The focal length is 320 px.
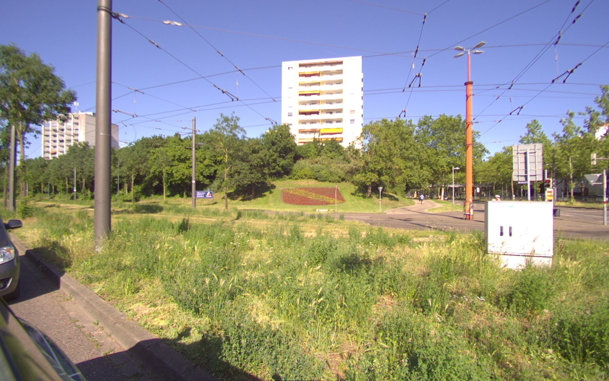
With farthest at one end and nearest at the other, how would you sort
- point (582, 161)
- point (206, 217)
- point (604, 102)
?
point (582, 161) → point (604, 102) → point (206, 217)

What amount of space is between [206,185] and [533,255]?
5383 cm

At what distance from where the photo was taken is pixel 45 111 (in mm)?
16985

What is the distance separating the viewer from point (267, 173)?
54.4 meters

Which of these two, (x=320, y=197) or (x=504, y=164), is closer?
(x=320, y=197)

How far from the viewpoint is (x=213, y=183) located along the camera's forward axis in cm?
5628

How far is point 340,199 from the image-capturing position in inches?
1801

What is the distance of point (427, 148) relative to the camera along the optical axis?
73881 millimetres

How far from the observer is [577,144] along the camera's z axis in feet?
142

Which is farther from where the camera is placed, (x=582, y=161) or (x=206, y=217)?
(x=582, y=161)

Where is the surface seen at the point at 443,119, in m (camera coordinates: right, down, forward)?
(31.93, -15.04, 70.41)

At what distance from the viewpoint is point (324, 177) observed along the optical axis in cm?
5301

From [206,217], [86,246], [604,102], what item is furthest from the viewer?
[604,102]

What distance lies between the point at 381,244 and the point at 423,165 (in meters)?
69.1

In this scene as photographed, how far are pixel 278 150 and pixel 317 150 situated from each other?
13.6 m

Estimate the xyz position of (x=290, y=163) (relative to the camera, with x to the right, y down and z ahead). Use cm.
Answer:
(-156, -416, 5263)

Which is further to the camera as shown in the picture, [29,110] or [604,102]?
[604,102]

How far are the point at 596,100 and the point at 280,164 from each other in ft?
134

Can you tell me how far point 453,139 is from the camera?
75034 millimetres

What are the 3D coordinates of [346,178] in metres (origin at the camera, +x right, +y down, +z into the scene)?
(8.01, -1.86, 53.87)

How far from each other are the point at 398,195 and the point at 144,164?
142 feet

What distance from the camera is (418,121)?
76033 millimetres

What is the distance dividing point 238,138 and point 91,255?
2138 centimetres
